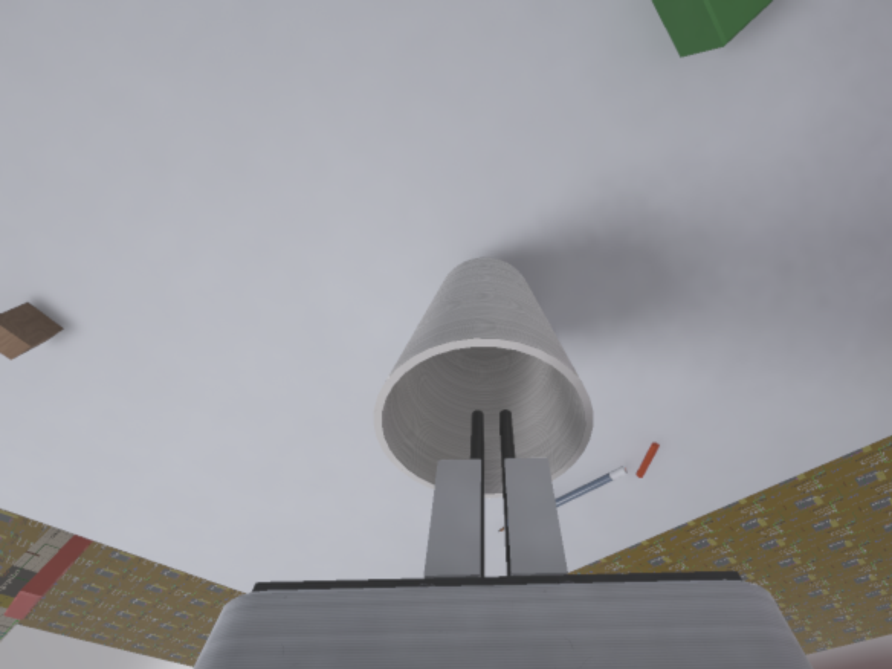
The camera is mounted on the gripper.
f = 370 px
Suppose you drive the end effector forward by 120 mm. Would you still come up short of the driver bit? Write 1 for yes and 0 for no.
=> 0
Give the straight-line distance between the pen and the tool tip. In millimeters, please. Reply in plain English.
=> The gap between the jaw tips and the pen is about 215 mm.
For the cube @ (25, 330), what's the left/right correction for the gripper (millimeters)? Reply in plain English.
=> For the fingers to line up with the cube @ (25, 330), the hand should shift 285 mm to the left.
